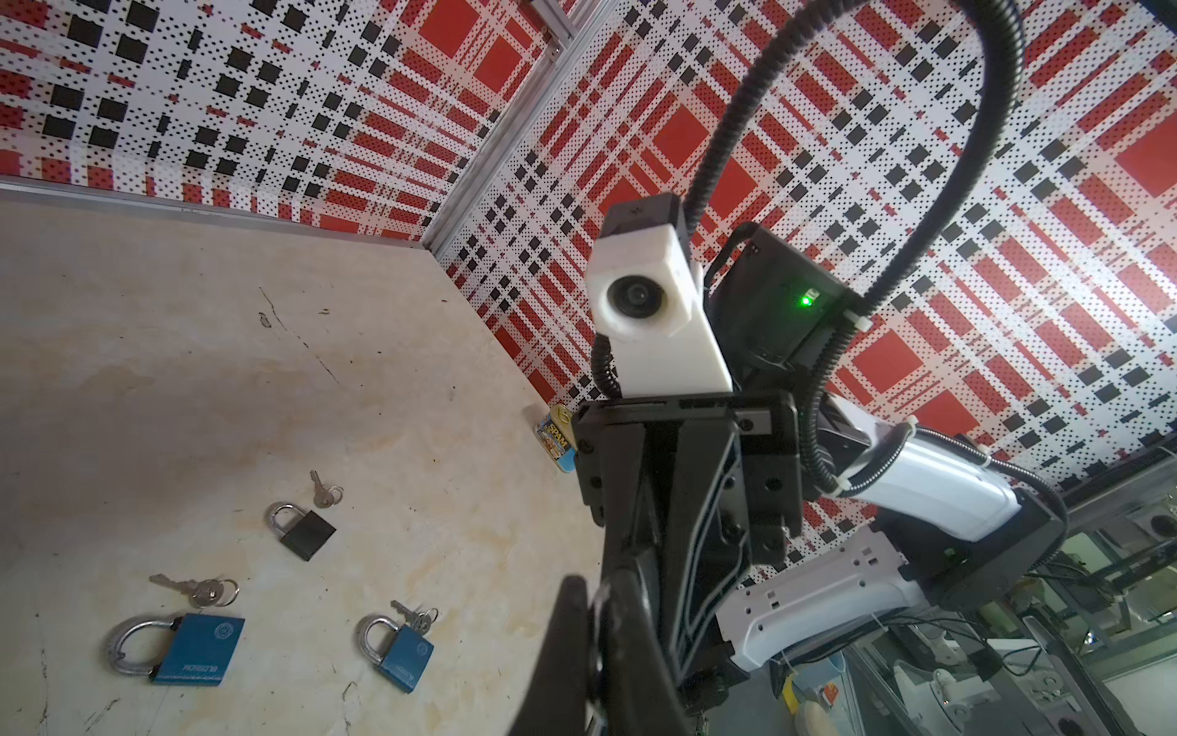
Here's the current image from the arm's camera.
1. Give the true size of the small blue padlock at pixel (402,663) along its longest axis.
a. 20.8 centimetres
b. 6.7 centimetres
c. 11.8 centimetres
b
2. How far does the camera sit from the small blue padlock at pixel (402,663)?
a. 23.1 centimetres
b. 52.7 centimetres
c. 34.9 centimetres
c
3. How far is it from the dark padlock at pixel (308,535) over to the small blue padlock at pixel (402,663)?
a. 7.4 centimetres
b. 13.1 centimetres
b
